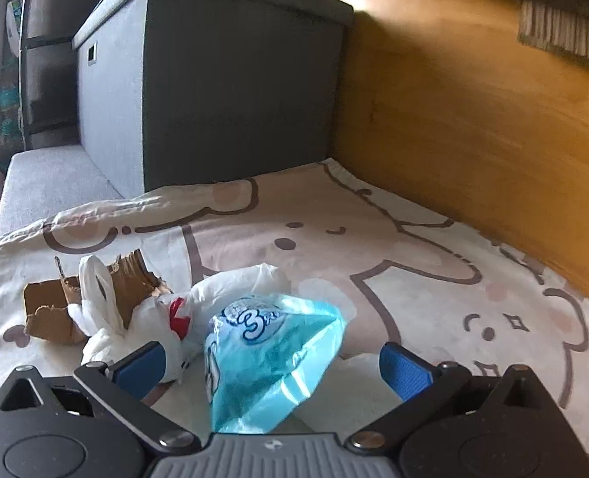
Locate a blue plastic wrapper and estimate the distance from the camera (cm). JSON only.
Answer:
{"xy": [269, 352], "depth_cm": 14.1}

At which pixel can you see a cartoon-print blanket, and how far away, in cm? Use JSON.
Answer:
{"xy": [382, 248], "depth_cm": 38.7}

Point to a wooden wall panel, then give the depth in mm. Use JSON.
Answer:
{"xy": [491, 126], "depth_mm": 386}

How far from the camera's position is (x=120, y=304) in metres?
0.174

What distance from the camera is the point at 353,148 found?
22.25 inches

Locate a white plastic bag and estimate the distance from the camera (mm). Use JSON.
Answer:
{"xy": [169, 317], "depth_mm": 187}

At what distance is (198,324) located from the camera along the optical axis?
7.70 inches

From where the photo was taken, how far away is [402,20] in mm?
424

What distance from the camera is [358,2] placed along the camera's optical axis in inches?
18.28

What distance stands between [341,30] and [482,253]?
1.404 feet

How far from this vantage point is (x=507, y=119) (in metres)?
0.363

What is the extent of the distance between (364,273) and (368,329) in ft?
0.276

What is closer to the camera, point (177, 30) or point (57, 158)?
point (177, 30)

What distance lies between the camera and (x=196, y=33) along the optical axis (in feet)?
1.085

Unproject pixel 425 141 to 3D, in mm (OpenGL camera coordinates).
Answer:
(207, 157, -469)

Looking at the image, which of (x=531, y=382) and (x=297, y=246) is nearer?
(x=531, y=382)

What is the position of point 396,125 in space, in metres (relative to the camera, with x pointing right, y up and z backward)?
(0.169, 0.189, -0.495)

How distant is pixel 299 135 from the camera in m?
0.525

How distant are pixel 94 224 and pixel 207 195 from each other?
0.512 ft

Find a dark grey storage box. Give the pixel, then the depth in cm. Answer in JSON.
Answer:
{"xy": [208, 83], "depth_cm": 37.6}

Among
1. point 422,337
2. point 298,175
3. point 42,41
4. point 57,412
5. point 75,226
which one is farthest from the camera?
point 42,41

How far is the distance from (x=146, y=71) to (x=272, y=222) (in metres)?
0.248
